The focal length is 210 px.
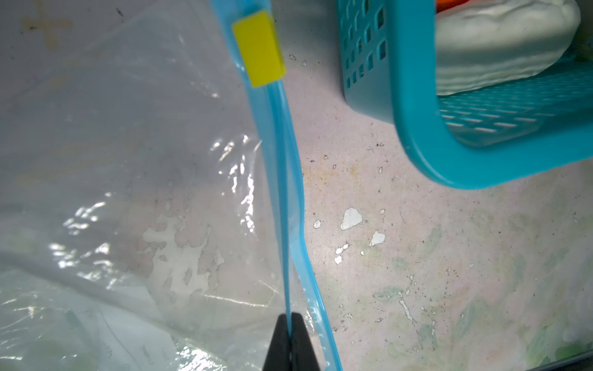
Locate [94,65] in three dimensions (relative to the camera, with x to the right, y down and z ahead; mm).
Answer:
(-117, -78, 126)

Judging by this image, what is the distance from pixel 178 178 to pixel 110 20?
9.2 cm

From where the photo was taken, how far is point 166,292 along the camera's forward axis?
6.59 inches

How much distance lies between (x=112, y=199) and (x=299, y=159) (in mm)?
136

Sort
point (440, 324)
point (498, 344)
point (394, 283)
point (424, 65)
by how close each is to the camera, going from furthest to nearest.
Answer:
point (498, 344) → point (440, 324) → point (394, 283) → point (424, 65)

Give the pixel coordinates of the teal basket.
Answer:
(417,144)

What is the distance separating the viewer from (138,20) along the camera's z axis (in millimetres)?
125

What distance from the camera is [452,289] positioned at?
0.235 m

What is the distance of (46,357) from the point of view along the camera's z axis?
159mm

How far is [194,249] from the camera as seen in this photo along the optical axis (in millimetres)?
164

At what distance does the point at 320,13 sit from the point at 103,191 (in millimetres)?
188

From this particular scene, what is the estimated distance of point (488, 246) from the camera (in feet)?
0.758

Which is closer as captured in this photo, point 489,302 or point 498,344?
point 489,302

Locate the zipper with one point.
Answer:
(279, 160)

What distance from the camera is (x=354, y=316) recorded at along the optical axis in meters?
0.214

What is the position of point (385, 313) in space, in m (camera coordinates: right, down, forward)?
(0.104, 0.110, 0.222)

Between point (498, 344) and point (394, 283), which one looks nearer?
point (394, 283)

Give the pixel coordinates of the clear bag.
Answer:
(128, 160)

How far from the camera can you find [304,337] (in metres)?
0.077

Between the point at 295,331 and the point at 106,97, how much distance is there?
16.7 centimetres
